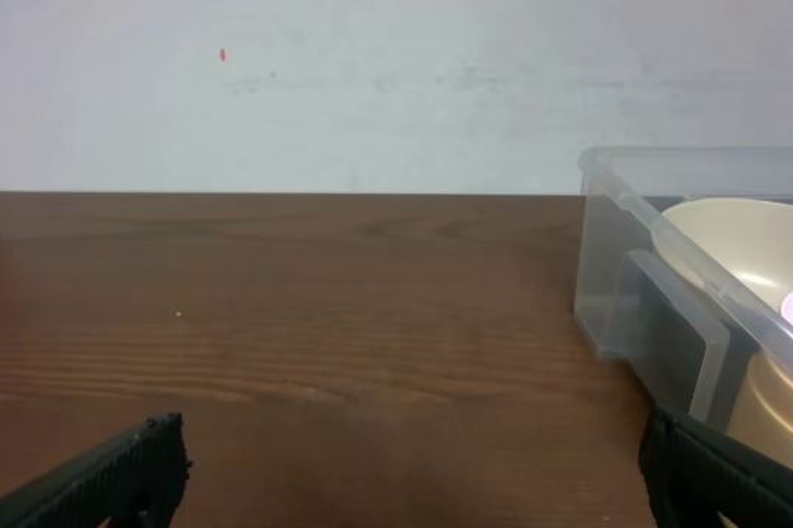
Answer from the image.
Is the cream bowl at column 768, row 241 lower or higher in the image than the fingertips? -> higher
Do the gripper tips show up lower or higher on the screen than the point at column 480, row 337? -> lower
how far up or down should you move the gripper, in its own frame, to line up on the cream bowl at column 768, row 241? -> down 6.8 centimeters
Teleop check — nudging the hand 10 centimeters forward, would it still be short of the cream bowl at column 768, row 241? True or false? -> true
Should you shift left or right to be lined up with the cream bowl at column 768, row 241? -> right
